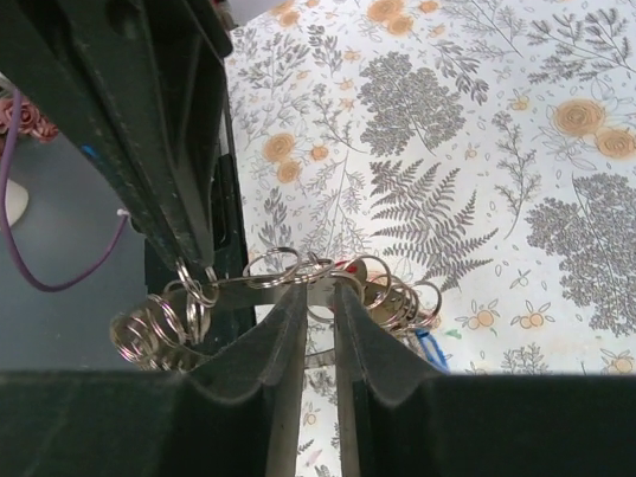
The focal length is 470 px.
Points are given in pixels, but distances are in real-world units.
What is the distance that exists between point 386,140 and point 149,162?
36.8 cm

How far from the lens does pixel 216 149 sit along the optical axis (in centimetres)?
17.5

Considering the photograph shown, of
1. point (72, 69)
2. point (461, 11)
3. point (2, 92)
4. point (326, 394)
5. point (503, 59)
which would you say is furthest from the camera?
point (2, 92)

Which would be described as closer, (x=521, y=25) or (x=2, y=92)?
(x=521, y=25)

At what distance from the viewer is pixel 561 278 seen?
0.350m

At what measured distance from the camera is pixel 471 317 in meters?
0.365

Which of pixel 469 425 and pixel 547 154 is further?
pixel 547 154

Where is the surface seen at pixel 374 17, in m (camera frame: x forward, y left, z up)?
(0.565, -0.070, 0.272)

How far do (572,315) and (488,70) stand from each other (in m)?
0.258

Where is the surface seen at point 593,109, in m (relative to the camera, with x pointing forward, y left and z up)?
(0.398, -0.241, 0.112)

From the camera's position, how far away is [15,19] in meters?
0.113

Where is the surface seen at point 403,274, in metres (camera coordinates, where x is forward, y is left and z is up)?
(0.405, -0.074, -0.031)

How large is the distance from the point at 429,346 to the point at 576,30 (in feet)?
1.108

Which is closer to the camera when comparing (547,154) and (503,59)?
(547,154)

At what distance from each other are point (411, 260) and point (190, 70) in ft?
0.958

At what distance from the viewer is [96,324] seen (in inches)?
20.91

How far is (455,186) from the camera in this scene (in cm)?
42.0

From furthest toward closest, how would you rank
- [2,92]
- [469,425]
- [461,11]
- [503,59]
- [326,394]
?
[2,92], [461,11], [503,59], [326,394], [469,425]

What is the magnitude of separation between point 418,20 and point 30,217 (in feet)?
1.981

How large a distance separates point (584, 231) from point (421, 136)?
17.5 cm

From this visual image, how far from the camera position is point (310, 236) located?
46.2 cm

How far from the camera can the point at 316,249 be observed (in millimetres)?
452

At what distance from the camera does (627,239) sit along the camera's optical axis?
0.343 meters
